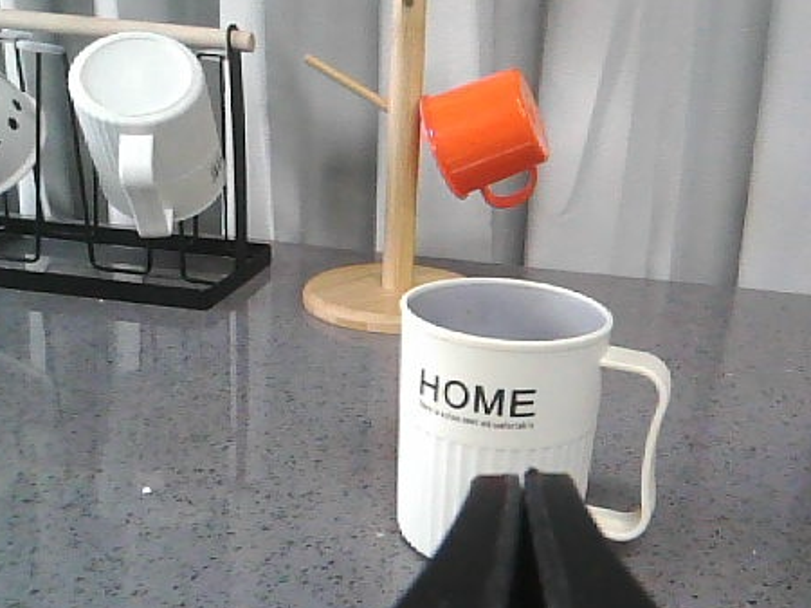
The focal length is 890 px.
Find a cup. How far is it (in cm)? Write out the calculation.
Location: (137, 87)
Opposite edges: (120, 34), (181, 218)
Size in the image = sqrt((181 - 120)^2 + (218 - 34)^2) = 194 px
Physical size: about 11.8 cm
Depth = focal length * physical size / size in the image = 890 * 11.8 / 194 = 54.1 cm
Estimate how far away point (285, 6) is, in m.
0.73
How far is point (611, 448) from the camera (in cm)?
45.9
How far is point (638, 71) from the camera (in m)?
0.71
